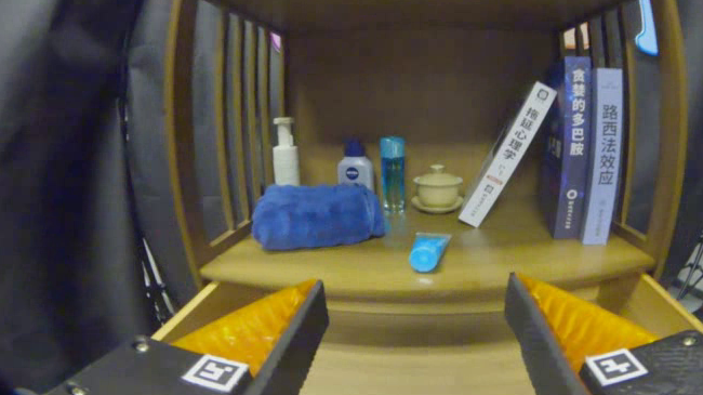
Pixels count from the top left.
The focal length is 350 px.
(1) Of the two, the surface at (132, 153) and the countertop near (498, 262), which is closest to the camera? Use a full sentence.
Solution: In the comparison between the surface at (132, 153) and the countertop near (498, 262), the closer to the camera is the countertop near (498, 262).
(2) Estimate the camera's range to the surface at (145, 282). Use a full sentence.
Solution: The camera sees the surface at (145, 282) at a depth of 70.5 cm.
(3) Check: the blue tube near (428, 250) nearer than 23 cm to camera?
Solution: No.
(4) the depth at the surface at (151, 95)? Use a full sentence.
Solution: The estimated depth of the surface at (151, 95) from the camera is 66.0 cm.
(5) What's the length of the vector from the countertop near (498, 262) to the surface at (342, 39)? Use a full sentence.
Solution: In the real scene, the countertop near (498, 262) and the surface at (342, 39) are separated by 52.3 cm, point to point.
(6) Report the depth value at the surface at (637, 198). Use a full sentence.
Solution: From the viewpoint of this photo, the surface at (637, 198) is 66.3 cm away.
